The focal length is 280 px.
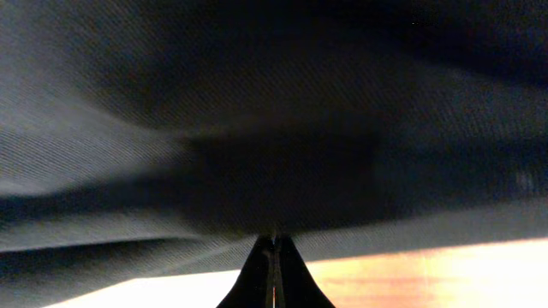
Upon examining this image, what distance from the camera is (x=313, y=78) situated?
0.236 feet

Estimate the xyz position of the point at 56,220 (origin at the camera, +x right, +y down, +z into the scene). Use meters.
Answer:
(-0.076, 0.024, 0.098)

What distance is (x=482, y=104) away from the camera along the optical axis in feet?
0.258

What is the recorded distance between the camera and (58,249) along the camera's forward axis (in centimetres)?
10.7

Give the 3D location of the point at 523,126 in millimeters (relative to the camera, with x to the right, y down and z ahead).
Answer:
(76, -8, 83)

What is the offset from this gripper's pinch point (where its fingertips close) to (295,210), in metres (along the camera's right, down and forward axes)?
(0.009, -0.014, 0.005)

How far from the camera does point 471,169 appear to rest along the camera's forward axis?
9.2 centimetres

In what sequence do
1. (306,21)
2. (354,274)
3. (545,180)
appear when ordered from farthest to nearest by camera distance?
(354,274) > (545,180) > (306,21)

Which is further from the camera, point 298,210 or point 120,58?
point 298,210

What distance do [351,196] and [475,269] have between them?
0.083 meters

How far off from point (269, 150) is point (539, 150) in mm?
86

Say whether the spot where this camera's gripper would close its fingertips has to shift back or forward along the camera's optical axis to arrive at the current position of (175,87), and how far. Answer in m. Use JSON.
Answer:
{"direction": "back", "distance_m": 0.024}

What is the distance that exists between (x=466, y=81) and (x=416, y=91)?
0.044ft

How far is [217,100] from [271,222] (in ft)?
0.167

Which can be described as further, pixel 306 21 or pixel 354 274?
pixel 354 274

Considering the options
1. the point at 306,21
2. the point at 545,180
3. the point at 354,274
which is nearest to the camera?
the point at 306,21

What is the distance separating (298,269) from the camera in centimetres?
7.3

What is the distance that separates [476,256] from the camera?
121 millimetres

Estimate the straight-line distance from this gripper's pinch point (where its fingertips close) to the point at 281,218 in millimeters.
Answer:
13

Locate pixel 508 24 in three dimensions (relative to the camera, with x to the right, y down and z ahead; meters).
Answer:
(0.057, -0.031, 0.067)

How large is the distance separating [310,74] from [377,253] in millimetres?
85

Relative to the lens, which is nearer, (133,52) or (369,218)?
(133,52)

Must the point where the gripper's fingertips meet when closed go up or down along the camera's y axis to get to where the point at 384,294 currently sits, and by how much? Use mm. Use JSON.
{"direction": "down", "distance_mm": 36}

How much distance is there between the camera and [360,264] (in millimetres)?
121

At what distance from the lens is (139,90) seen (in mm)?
71

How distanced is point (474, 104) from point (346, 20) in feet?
0.152

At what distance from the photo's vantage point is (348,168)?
0.090 m
